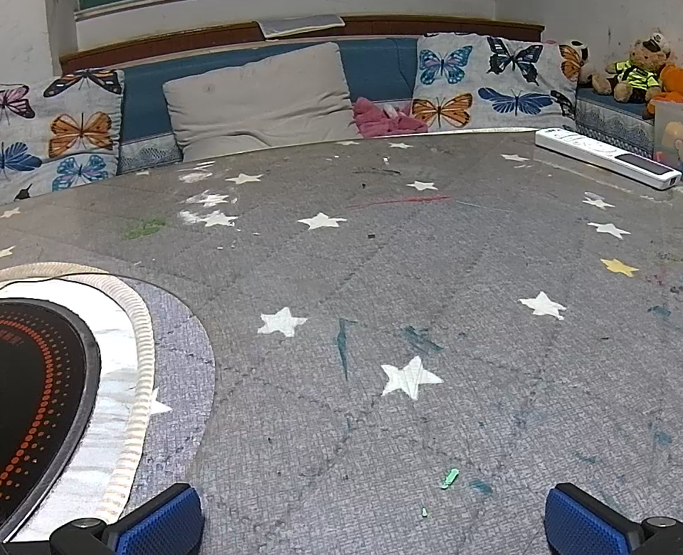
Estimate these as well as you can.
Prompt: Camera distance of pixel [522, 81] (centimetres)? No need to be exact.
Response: 175 cm

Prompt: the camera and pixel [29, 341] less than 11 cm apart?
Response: No

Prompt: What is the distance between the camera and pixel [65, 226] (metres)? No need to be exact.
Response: 0.38 m

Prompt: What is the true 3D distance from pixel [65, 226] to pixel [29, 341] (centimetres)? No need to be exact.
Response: 16 cm

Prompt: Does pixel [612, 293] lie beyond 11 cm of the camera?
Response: Yes

